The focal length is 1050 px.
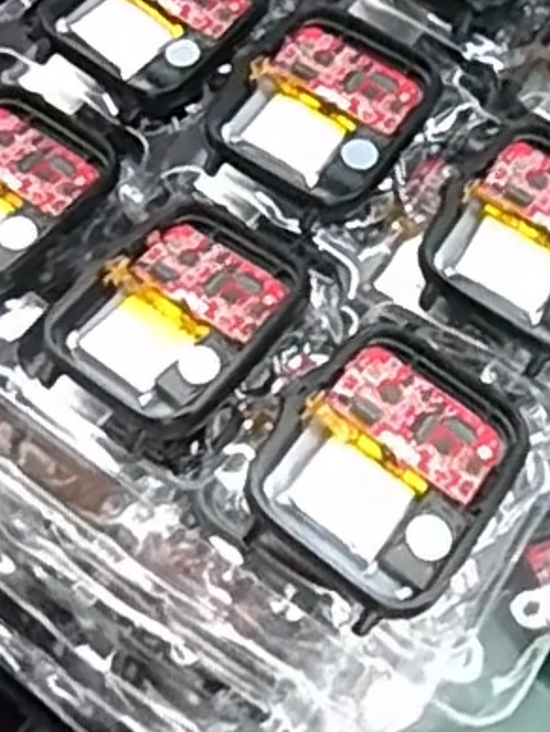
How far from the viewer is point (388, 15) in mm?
219

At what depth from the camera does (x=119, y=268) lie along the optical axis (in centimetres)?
20.5

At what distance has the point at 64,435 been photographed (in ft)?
0.689

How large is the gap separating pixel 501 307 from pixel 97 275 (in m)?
0.077

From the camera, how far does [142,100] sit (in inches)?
8.34

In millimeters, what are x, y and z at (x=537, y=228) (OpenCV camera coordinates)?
(51, -27, 203)

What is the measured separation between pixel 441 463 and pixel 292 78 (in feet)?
0.276

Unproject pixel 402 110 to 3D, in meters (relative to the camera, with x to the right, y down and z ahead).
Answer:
(0.026, -0.052, 0.210)

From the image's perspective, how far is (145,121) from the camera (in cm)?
21.3

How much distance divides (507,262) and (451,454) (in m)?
0.040

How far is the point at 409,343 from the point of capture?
195 mm

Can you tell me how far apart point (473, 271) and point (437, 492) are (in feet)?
0.139

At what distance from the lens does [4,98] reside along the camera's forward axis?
0.717 feet

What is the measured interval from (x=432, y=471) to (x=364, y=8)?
0.331 feet

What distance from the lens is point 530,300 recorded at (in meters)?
0.198

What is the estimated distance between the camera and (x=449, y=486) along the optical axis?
186mm

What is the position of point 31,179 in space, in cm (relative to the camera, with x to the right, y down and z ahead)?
(-4.9, -3.8, 21.1)

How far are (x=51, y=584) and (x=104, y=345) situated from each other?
0.214 feet
